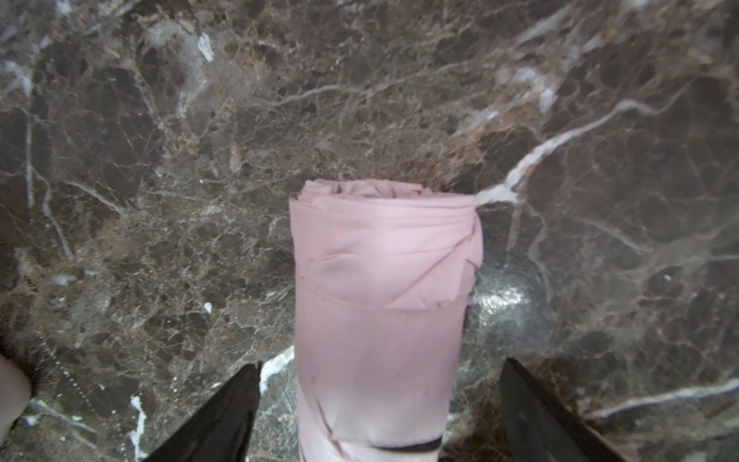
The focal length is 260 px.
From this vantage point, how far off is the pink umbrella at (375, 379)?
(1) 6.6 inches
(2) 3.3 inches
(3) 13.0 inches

2

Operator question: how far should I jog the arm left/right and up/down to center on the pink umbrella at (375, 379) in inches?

0.1 inches to the left; 0.4 inches up

